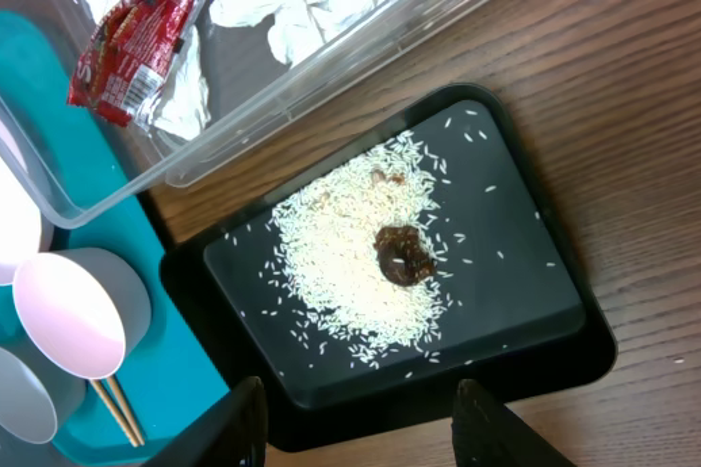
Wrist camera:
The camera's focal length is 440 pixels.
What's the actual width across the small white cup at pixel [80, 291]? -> 11.5 cm
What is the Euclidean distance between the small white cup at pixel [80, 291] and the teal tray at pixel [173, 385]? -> 12.4 cm
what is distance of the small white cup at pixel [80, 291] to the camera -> 38.8 cm
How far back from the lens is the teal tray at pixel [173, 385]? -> 42.8 cm
